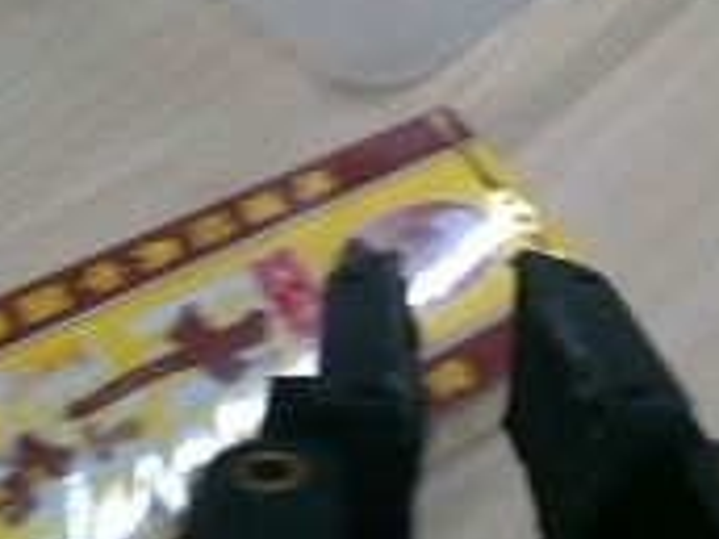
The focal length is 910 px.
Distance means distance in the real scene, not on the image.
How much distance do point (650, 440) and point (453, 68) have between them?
0.537 feet

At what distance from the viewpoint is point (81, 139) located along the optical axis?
0.700ft

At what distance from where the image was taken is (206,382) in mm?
154

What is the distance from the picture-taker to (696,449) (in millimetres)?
74

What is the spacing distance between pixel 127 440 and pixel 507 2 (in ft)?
0.48

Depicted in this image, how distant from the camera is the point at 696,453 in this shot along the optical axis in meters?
0.07

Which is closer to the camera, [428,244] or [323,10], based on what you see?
[428,244]

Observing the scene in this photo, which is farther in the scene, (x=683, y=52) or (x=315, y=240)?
(x=683, y=52)

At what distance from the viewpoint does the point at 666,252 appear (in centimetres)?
20.1

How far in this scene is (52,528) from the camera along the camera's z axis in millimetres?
141

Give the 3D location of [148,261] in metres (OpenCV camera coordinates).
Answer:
(-0.038, -0.001, 0.166)

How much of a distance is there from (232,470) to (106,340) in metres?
0.09

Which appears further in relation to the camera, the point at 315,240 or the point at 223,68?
the point at 223,68

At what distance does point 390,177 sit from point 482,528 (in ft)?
0.23

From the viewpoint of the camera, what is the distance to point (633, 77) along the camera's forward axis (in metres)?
0.23

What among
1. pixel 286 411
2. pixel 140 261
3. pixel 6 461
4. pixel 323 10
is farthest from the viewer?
pixel 323 10

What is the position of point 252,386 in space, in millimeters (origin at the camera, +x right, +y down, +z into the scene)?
(-18, 20, 153)

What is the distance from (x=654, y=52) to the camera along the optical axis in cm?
23.1

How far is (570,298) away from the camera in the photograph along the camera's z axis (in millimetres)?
94

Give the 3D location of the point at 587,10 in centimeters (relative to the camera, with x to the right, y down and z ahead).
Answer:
(6.0, -6.8, 23.8)

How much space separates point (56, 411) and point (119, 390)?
0.034 feet

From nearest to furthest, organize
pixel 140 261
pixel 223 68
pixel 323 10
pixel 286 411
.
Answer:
1. pixel 286 411
2. pixel 140 261
3. pixel 323 10
4. pixel 223 68
